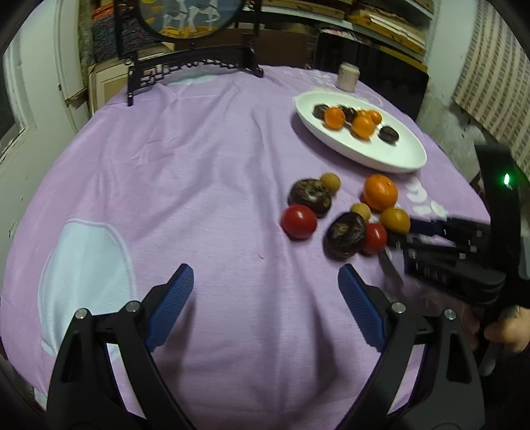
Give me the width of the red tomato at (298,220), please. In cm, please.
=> About 3.1 centimeters.
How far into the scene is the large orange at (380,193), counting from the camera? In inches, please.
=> About 7.8 inches.
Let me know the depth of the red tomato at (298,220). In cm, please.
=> About 16.9 centimeters.
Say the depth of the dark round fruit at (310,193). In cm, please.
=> About 19.1 centimeters.
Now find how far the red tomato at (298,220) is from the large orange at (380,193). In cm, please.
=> About 10.5 centimeters.
